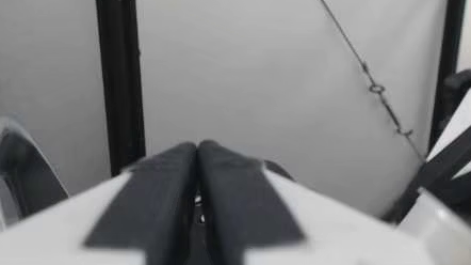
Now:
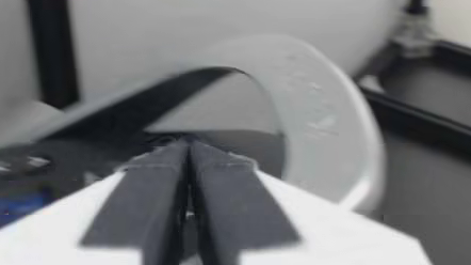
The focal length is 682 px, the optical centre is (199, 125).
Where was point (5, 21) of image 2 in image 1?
[91, 166]
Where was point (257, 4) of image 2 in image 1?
[293, 153]
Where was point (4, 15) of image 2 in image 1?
[91, 160]
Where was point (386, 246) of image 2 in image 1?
on the gripper
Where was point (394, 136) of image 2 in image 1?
out of view
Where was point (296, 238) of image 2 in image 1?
on the gripper
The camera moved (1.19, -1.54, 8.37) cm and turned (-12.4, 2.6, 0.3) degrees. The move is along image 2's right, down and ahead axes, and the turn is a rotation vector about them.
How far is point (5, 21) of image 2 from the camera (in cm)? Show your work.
In image 1: (91, 166)
Lens distortion: small
Corrected for the turn = (91, 166) rotated by (12.4, -2.6, -0.3) degrees = (57, 18)
Disparity in x = 57 − 5 = 52 px
Pixels from centre = 57 − 199 = -142 px
Depth = (focal length × move right − pixels from centre × move ahead) / disparity = (682 × 1.19 − (-142) × 8.37) / 52 = (811.58 − (-1188.54)) / 52 = 2000.12 / 52 = 38.5 cm
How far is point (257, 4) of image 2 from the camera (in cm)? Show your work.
In image 1: (293, 153)
Lens distortion: small
Corrected for the turn = (293, 153) rotated by (12.4, -2.6, -0.3) degrees = (262, 4)
Disparity in x = 262 − 257 = 5 px, too small to triangulate
Depth by eye ≈ 54.9 cm
